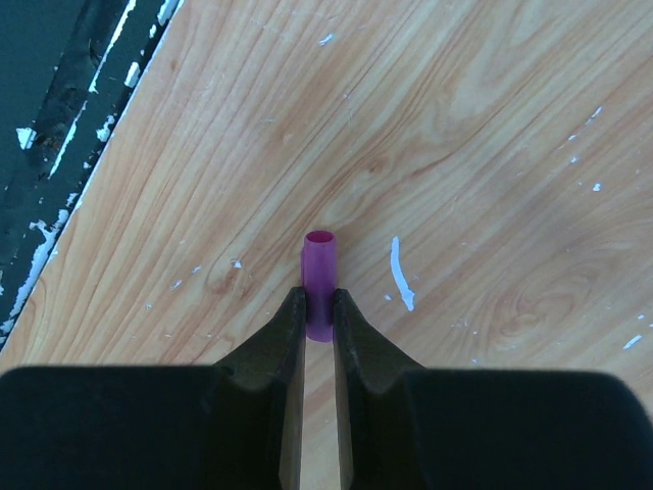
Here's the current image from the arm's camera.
Is my end effector aligned on the purple cap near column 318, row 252 inside 0.01 m? Return a boolean.
false
